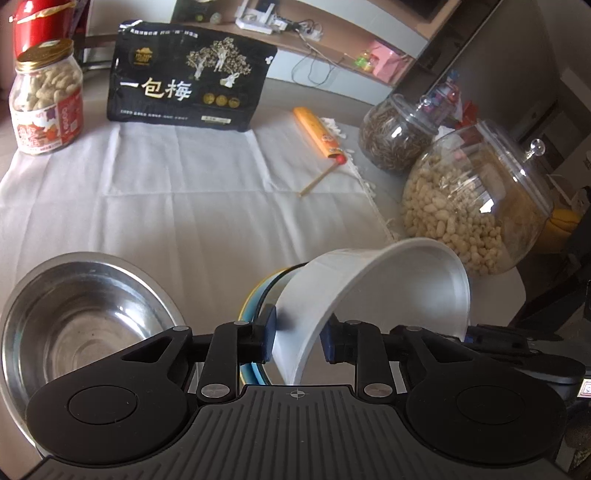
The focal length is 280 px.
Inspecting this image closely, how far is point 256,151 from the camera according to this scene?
426 mm

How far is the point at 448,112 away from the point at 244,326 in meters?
3.408

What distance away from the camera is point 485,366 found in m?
0.061

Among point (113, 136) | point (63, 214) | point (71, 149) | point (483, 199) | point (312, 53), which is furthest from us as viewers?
point (312, 53)

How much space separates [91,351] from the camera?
18.3 cm

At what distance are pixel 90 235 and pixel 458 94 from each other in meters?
3.454

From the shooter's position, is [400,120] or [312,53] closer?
[400,120]

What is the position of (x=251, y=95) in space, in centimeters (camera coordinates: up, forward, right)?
(23.0, 38.4, -6.9)

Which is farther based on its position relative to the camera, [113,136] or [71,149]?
[113,136]

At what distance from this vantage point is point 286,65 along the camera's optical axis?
1.481 m

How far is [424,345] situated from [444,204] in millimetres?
367

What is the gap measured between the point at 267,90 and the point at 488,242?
1.485m

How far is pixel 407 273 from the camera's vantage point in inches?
7.40

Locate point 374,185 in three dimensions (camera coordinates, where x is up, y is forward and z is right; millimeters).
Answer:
(113, 519, 155)

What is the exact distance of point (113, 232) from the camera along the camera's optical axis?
0.843 feet

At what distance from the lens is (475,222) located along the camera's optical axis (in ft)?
1.189

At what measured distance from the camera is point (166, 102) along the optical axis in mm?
341

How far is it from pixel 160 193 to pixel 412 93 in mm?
2556

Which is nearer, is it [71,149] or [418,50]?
[71,149]

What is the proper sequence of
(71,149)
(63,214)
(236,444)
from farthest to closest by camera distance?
1. (71,149)
2. (63,214)
3. (236,444)

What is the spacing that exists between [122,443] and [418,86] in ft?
8.992

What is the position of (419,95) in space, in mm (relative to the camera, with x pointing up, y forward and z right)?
(1382, 2138, 1155)

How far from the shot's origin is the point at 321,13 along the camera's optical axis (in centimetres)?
143.3
